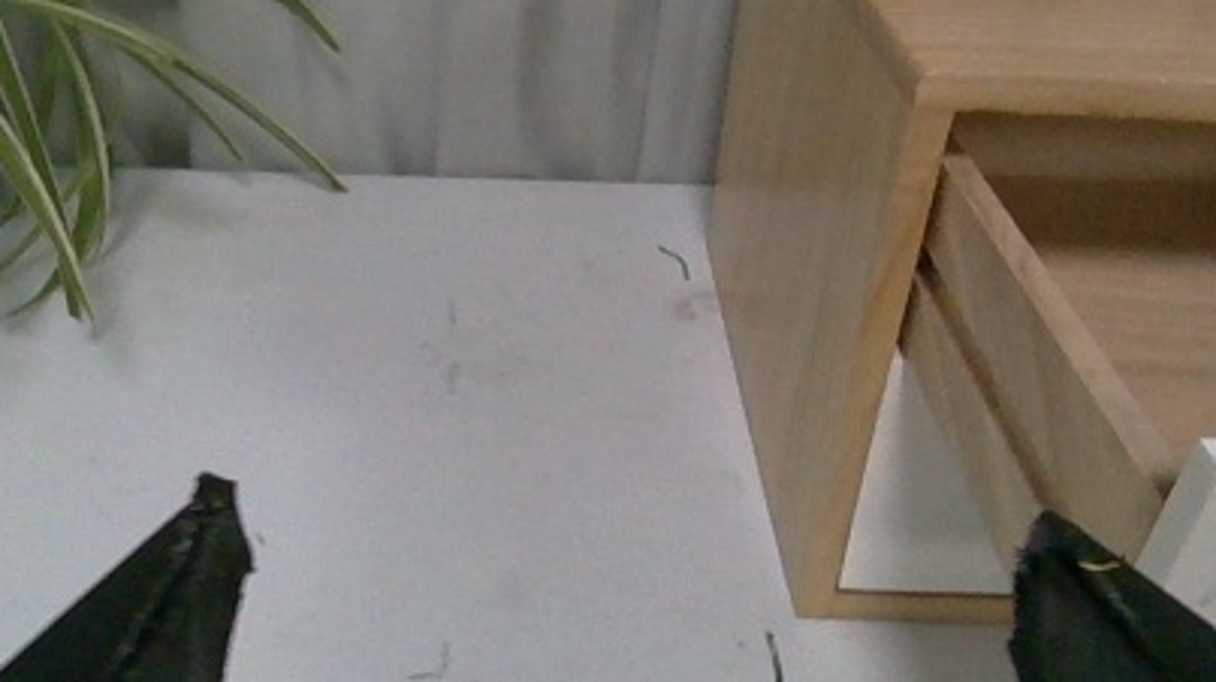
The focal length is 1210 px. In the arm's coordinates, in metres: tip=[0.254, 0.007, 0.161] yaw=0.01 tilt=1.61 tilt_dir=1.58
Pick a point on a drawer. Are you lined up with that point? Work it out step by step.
Drawer: pixel (1208, 366)
Going straight down, the gripper lands: below the picture
Error right in the picture ~ 0.206 m
Error up in the picture ~ 0.215 m
Picture right, in the arm's axes = (cos(yaw), sin(yaw)) = (cos(0.01), sin(0.01)) = (1.000, 0.010)
Picture up, in the arm's axes = (-sin(yaw), cos(yaw)) = (-0.010, 1.000)
Move = error right * picture right + error up * picture up = 0.206 * (1.000, 0.010) + 0.215 * (-0.010, 1.000) = (0.204, 0.217) m
New position = tip + move = (0.254, 0.007) + (0.204, 0.217) = (0.458, 0.224) m
Length of the move = sqrt(0.204**2 + 0.217**2) = 0.298 m
Lined up (within 0.02 m)? 0.298 >= 0.02, so no
